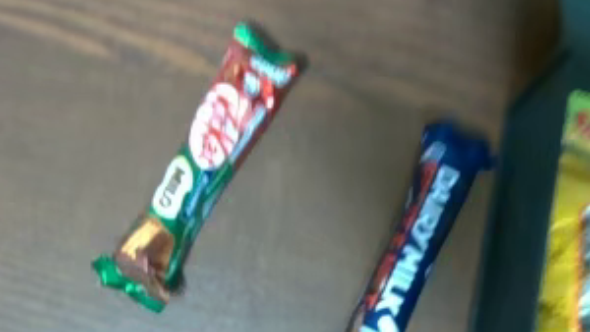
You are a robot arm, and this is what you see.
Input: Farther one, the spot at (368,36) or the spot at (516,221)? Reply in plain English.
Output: For the spot at (368,36) versus the spot at (516,221), the deeper object is the spot at (368,36).
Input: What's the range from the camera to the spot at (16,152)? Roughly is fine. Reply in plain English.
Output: The camera's distance to the spot at (16,152) comes out to 13 inches.
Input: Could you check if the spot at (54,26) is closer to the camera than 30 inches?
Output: Yes
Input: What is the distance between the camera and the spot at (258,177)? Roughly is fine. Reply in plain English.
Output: From the lens, the spot at (258,177) is about 13 inches away.
